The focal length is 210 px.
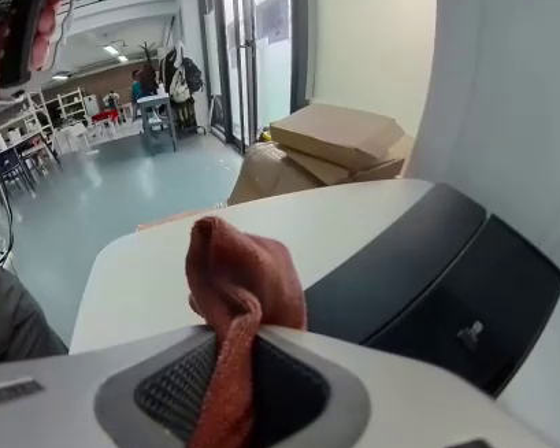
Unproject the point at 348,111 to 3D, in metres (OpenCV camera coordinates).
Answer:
(0.181, -0.278, 0.487)

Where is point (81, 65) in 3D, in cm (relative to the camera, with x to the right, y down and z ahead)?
(-403.7, -354.3, 242.6)

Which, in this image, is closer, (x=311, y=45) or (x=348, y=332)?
(x=348, y=332)

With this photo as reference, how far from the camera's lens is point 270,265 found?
0.101 meters

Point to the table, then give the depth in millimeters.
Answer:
(132, 273), 169 millimeters

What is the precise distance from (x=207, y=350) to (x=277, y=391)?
0.119ft

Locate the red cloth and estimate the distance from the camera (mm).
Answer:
[237, 273], 97 mm

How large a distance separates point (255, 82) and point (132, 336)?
1958 mm

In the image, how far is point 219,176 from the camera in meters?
1.958

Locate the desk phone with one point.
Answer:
(448, 273)

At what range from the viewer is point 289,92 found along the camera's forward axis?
128.8 cm

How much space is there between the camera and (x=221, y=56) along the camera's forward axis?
1.917 m

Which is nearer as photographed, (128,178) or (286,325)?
(286,325)

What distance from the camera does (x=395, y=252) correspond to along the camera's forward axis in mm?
123

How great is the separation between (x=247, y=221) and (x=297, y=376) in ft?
0.643

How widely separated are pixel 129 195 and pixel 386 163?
2093 mm

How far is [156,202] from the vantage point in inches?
62.88

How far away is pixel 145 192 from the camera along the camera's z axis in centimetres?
170.1

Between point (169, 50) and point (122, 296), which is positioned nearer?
point (122, 296)

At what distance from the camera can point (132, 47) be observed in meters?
2.768
